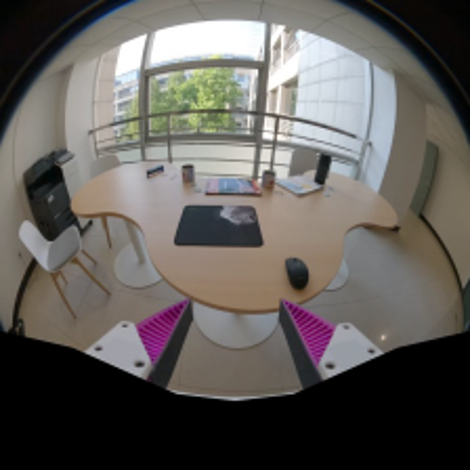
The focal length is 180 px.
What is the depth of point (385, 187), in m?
1.67
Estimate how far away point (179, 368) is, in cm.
84.0
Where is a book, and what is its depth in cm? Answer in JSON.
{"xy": [231, 185], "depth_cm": 93.5}
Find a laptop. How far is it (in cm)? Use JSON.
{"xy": [301, 185], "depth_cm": 100.5}
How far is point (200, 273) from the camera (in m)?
0.49
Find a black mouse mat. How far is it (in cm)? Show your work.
Location: (219, 225)
Edges: (179, 226), (259, 226)
Span in the image = 259 - 179 = 80 px
True span: about 29.3 cm
Depth = focal length * true span / span in the image = 180 * 29.3 / 80 = 65.9 cm
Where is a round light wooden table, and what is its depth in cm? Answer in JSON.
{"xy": [147, 221], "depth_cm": 66.7}
